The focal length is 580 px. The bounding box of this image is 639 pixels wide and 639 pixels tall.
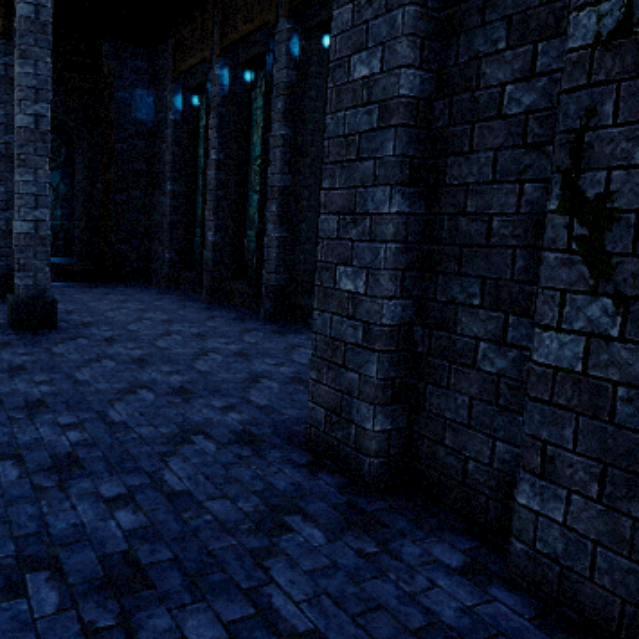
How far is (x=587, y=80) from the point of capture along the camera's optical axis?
2777mm

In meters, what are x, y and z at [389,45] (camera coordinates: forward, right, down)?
(3.80, 0.44, -1.79)

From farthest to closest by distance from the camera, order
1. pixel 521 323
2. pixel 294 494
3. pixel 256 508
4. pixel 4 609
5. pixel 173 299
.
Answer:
pixel 173 299 > pixel 294 494 > pixel 256 508 > pixel 521 323 > pixel 4 609

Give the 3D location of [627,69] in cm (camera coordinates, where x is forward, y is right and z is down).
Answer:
(264, 130, -108)

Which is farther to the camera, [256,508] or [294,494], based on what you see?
[294,494]

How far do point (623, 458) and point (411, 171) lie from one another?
2.08 meters

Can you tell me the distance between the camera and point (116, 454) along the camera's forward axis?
168 inches

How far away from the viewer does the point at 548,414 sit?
9.85 feet

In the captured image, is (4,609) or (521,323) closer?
(4,609)

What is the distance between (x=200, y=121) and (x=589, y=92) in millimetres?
13903

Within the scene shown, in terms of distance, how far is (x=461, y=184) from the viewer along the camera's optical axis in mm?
3746

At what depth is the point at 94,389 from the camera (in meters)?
5.88

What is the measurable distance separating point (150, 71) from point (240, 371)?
1315 cm

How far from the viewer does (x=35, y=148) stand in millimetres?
8430

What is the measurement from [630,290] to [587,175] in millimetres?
559

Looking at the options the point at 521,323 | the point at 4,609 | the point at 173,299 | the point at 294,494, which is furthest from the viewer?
the point at 173,299

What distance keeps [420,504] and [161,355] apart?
15.6ft

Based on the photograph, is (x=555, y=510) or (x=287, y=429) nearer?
(x=555, y=510)

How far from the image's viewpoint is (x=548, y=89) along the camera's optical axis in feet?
10.7

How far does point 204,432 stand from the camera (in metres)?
4.92

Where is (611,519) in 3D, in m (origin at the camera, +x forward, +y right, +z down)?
(2.78, 1.27, 0.88)

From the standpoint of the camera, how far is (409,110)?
3795 mm

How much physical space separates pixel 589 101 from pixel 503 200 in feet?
2.65
